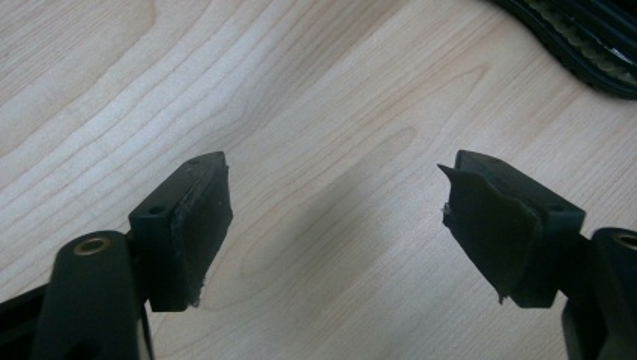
depth of point [101, 263]: 6 cm
distance camera to point [436, 225]: 15 cm
point [445, 312] depth: 15 cm
d(point [436, 225], point [550, 29]): 11 cm
point [287, 239] range from camera: 15 cm
camera range to point [172, 116]: 15 cm
point [331, 98] distance from lens: 16 cm
distance from camera to point [550, 29]: 15 cm
